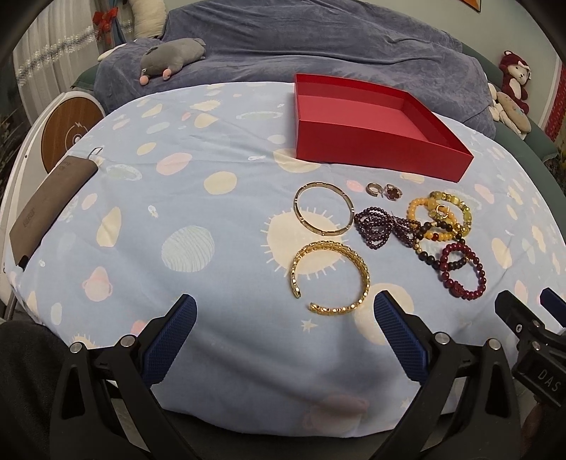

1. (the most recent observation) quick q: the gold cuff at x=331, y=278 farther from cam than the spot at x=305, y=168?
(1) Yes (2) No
2
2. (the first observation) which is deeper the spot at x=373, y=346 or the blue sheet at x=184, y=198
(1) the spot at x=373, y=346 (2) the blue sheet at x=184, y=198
2
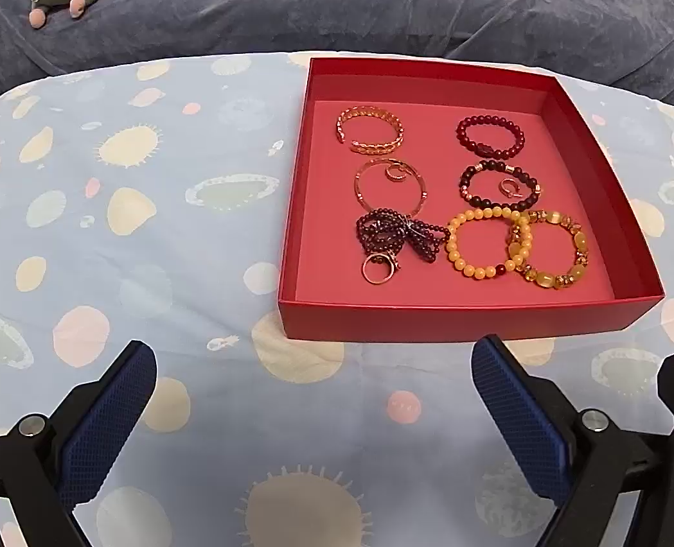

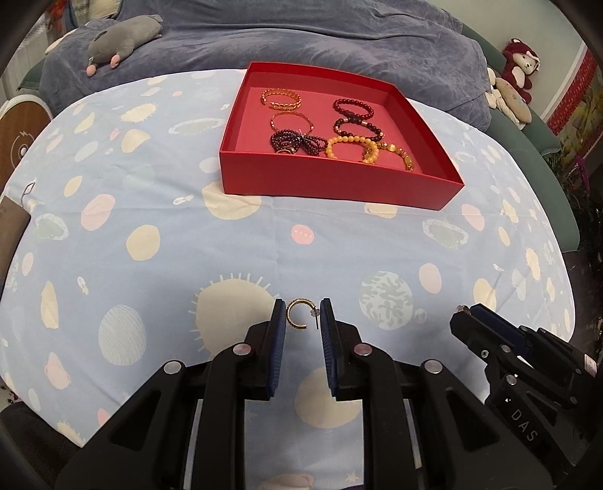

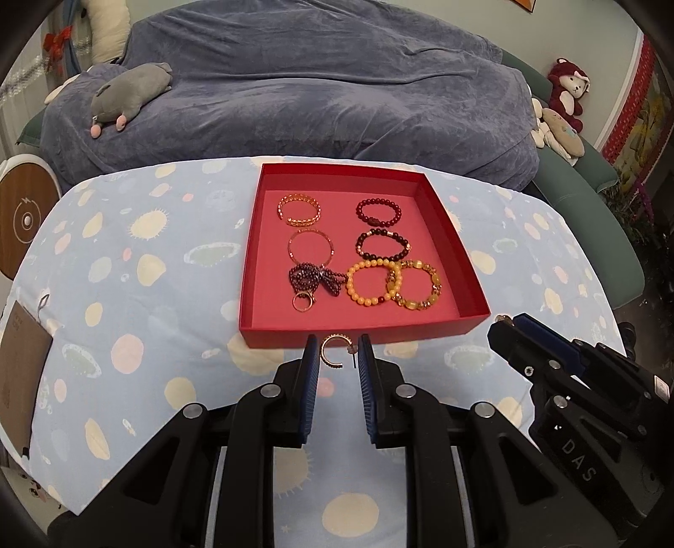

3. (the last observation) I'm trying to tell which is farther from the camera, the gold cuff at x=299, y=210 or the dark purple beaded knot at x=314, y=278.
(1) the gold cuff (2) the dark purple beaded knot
1
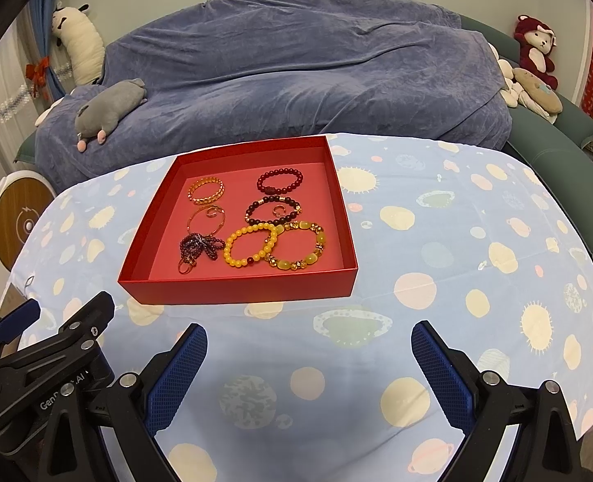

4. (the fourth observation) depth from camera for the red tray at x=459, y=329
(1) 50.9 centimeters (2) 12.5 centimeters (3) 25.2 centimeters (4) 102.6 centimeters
3
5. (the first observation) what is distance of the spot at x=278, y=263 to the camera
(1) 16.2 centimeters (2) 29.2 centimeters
1
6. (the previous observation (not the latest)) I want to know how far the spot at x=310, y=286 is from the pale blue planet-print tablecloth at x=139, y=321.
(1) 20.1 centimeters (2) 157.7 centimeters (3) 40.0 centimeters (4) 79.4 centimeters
1
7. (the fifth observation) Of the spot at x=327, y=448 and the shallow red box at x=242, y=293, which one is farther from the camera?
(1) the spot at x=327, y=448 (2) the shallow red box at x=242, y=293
2
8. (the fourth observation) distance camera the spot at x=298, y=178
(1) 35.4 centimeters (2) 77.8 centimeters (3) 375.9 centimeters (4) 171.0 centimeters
1
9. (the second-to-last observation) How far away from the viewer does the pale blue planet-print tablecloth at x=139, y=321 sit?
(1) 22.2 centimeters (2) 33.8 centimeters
1
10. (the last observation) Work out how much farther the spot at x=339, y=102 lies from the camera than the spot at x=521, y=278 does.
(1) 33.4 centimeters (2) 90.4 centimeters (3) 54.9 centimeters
3
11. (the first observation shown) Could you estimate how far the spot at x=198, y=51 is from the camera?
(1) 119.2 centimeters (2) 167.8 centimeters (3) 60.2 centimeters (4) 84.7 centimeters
4
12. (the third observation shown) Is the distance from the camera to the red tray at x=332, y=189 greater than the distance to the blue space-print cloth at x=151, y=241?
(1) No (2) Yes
2
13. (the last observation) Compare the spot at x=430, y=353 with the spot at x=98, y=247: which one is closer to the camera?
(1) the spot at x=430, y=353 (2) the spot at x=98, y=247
1
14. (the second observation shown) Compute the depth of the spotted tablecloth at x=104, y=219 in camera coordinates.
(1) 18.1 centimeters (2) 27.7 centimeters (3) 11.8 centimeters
2
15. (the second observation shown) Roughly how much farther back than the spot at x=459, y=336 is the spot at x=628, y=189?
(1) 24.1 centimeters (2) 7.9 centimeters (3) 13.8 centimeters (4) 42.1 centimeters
2
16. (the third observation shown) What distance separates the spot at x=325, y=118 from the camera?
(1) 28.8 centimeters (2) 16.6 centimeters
1
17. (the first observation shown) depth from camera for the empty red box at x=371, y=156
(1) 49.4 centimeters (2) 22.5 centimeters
2
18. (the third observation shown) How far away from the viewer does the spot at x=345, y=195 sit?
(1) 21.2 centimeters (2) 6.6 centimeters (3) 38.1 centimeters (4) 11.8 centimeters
1
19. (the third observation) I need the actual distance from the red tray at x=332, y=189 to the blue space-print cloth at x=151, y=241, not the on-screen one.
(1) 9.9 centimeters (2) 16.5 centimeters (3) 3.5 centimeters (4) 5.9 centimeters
2
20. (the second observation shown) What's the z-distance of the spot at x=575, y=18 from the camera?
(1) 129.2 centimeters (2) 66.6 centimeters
2
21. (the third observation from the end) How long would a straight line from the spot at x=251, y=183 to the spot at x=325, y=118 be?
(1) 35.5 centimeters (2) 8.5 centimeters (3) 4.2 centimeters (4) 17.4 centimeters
4
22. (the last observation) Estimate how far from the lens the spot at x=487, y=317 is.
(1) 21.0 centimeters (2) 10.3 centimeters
1
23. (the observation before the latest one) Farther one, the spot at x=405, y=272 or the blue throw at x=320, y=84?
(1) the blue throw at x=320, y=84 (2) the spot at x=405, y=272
1
